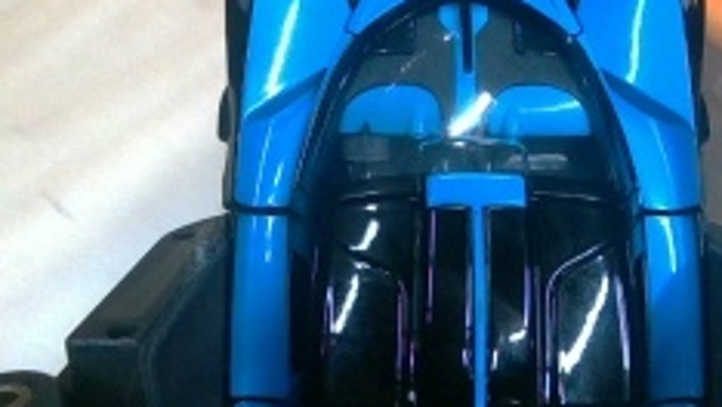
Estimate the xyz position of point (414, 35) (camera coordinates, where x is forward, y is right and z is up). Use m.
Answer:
(0.089, 0.007, 0.022)

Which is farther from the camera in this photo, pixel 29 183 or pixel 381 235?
pixel 29 183

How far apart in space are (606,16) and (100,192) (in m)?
0.226

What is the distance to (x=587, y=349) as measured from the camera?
0.078m

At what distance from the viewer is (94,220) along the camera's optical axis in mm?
265

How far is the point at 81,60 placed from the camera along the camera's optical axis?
288 millimetres

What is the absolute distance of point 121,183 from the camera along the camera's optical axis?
269mm

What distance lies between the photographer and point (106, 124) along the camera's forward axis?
0.278 metres

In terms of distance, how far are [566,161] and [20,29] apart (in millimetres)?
279

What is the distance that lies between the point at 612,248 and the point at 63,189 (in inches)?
9.47

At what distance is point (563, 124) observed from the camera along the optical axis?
0.085 m

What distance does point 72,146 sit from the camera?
27.6cm

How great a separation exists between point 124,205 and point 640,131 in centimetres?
22.3

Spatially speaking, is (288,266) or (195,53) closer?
(288,266)

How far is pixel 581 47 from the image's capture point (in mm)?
86

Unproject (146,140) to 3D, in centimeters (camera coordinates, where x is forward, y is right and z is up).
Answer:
(27.5, -8.5, 2.5)

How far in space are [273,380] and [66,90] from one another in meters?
0.241

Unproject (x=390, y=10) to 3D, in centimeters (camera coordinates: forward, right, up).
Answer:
(8.9, 0.4, 2.5)

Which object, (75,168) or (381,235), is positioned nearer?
(381,235)

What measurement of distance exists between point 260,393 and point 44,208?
0.220m

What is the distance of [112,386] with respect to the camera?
67 millimetres
